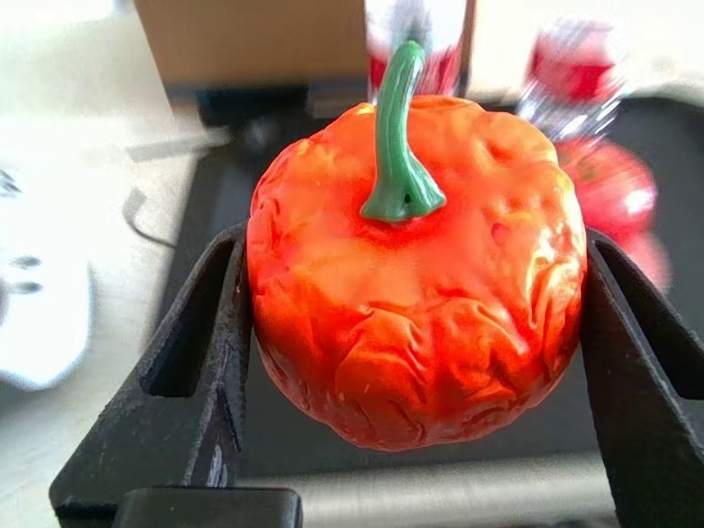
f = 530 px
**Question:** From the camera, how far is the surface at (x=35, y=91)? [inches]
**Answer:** 22.1 inches

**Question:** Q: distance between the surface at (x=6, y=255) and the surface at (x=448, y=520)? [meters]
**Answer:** 0.296 meters

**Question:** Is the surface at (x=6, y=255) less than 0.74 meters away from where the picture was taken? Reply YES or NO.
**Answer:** YES

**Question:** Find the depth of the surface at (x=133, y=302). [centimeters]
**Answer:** 36.5 centimeters

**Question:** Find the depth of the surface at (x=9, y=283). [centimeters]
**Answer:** 31.0 centimeters

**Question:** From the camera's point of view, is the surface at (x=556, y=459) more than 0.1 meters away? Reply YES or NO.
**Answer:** YES

